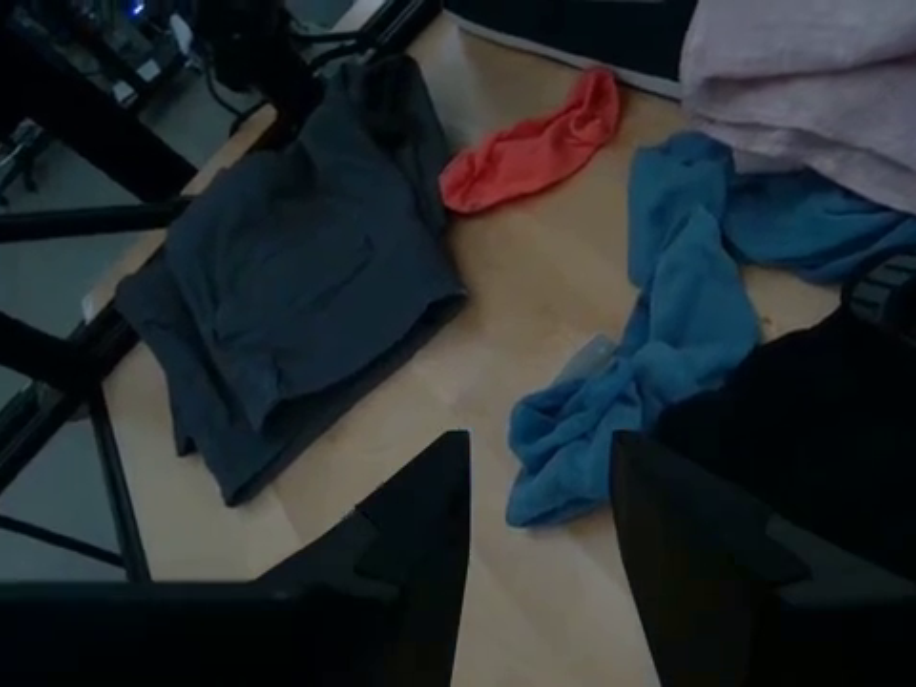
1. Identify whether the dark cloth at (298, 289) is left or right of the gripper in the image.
Compared with the jaws, the dark cloth at (298, 289) is off to the left.
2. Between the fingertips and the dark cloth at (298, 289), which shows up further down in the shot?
In the shot, the fingertips appear further down.
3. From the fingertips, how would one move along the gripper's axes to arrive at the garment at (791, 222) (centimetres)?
Your fingertips get to the garment at (791, 222) if you move the hand 14.2 centimetres to the right, 0.6 centimetres up and 21.1 centimetres forward.
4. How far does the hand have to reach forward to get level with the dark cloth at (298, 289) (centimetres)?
Along the tool axis, the dark cloth at (298, 289) sits beyond the tool tip by 36.3 centimetres.
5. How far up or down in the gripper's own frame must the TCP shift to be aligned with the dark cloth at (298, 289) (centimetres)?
In the tool frame, the vertical correction needed to align with the dark cloth at (298, 289) is 7.0 centimetres down.
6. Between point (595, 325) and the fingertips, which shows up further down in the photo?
The fingertips are further down in the photo.
